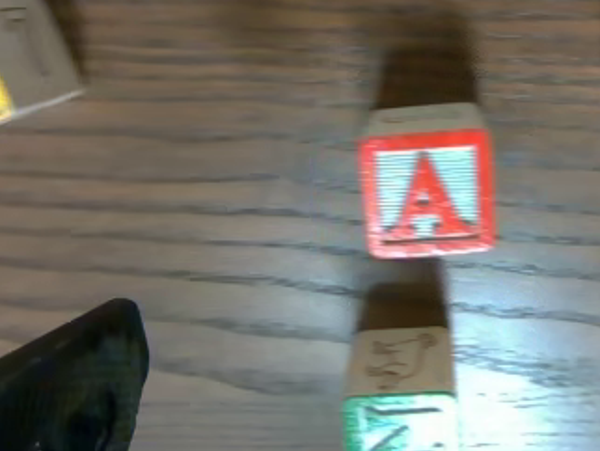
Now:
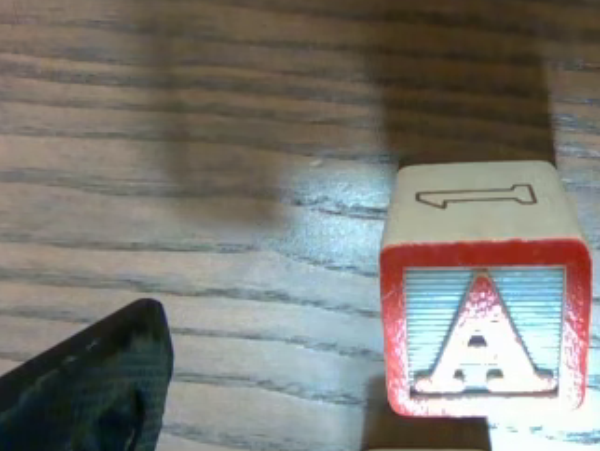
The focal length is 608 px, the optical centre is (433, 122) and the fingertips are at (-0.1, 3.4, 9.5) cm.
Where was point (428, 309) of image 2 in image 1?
[391, 182]
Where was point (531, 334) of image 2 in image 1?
[457, 196]
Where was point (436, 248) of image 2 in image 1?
[393, 139]
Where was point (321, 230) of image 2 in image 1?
[320, 160]
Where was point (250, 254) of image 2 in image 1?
[271, 181]
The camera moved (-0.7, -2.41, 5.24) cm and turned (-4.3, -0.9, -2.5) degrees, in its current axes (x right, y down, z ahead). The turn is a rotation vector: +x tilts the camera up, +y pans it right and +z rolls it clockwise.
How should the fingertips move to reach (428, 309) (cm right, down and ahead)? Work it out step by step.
Same point in image 1: (391, 182)
Lens distortion: small
Without the rotation = (391, 182) rotated by (4.3, 0.9, 2.5) degrees = (399, 134)
Disparity in y = 134 − 309 = -175 px
Pixels from centre = 134 − 122 = 12 px
Depth = (focal length × move down − pixels from centre × move ahead) / disparity = (608 × (-2.41) − 12 × 5.24) / (-175) = (-1465.28 − 62.88) / (-175) = -1528.16 / (-175) = 8.7 cm
Right of the camera = (x − centre x) × depth / focal length = (428 − 433) × 8.7 / 608 = -0.1 cm
Down from the camera = (y − centre y) × depth / focal length = (309 − 122) × 8.7 / 608 = 2.7 cm
Offset = (right, down, depth) − fingertips = (-0.1, 2.7, 8.7) − (-0.1, 3.4, 9.5) = (0.0, -0.7, -0.8) cm
Between the fingers? yes
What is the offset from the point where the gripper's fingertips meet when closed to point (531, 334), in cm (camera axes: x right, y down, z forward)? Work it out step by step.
Same point in image 1: (457, 196)
Lens distortion: small
Without the rotation = (457, 196) rotated by (4.3, 0.9, 2.5) degrees = (464, 151)
Disparity in y = 151 − 334 = -183 px
Pixels from centre = 151 − 122 = 29 px
Depth = (focal length × move down − pixels from centre × move ahead) / disparity = (608 × (-2.41) − 29 × 5.24) / (-183) = (-1465.28 − 151.96) / (-183) = -1617.24 / (-183) = 8.8 cm
Right of the camera = (x − centre x) × depth / focal length = (531 − 433) × 8.8 / 608 = 1.4 cm
Down from the camera = (y − centre y) × depth / focal length = (334 − 122) × 8.8 / 608 = 3.1 cm
Offset = (right, down, depth) − fingertips = (1.4, 3.1, 8.8) − (-0.1, 3.4, 9.5) = (1.5, -0.3, -0.7) cm
Between the fingers? yes
